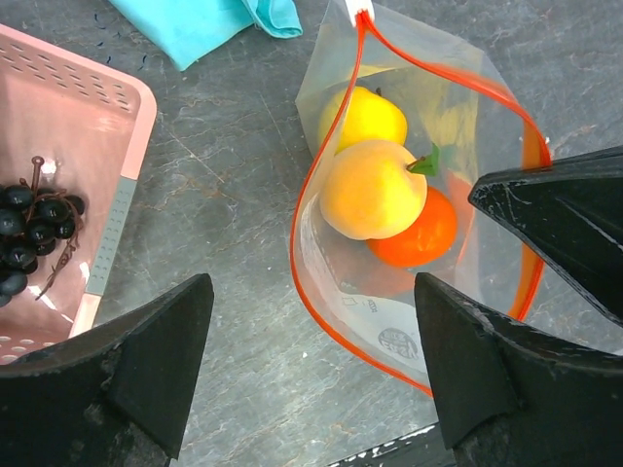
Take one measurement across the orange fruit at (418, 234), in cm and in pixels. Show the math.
Physical size ≈ 7.9 cm
Edge pixels: (387, 263), (452, 205)
Size in the image = √((452 − 387)² + (263 − 205)²) = 87 px
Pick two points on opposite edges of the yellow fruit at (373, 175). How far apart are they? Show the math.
Physical size ≈ 7.1 cm
Edge pixels: (373, 140), (373, 237)
Size in the image = 237 − 140 = 97 px
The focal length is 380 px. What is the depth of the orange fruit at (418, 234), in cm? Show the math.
Distance from the camera = focal length × physical size ÷ size in the image = 380 × 7.9 ÷ 87 = 34.5 cm
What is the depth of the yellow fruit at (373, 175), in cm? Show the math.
Distance from the camera = focal length × physical size ÷ size in the image = 380 × 7.1 ÷ 97 = 27.8 cm
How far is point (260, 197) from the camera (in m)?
0.364
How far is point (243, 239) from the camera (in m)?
0.359
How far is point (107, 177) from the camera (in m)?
0.315
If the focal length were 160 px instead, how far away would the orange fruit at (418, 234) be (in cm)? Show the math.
Distance from the camera = focal length × physical size ÷ size in the image = 160 × 7.9 ÷ 87 = 14.5 cm
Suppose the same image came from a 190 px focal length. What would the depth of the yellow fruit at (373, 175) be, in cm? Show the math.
Distance from the camera = focal length × physical size ÷ size in the image = 190 × 7.1 ÷ 97 = 13.9 cm
